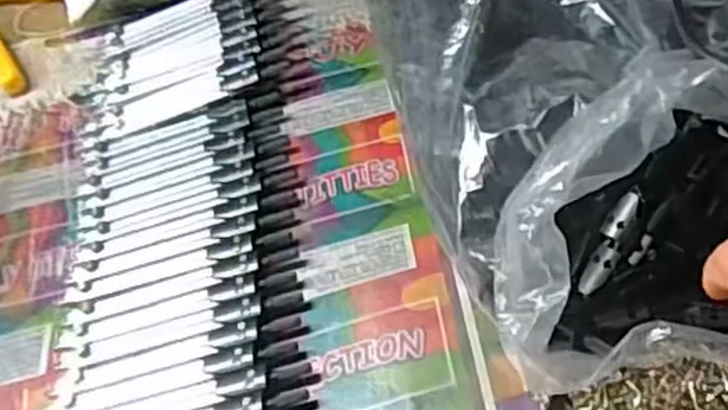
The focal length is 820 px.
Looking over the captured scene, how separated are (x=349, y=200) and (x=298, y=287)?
58 mm

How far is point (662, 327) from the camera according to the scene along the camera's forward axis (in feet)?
1.001

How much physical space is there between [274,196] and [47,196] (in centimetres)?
13.5

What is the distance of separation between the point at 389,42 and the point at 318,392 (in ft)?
0.640

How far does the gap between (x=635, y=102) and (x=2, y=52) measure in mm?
440

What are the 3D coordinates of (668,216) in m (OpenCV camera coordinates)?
(0.139, 0.005, 0.356)

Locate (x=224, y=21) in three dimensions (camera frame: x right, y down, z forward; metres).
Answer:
(-0.081, -0.114, 0.551)

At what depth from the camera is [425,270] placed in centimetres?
41.1

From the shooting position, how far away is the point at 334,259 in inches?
16.95

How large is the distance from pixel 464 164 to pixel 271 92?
0.618 ft

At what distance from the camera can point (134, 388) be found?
411 mm

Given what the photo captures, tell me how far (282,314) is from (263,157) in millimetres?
107

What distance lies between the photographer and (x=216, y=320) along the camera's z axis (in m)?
0.420

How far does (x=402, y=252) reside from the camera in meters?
0.423

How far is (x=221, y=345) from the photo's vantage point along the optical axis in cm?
40.8

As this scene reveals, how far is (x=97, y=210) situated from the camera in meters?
0.495

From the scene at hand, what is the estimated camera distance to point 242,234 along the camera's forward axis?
449 mm

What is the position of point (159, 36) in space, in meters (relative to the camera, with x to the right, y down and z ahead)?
(-0.123, -0.107, 0.574)
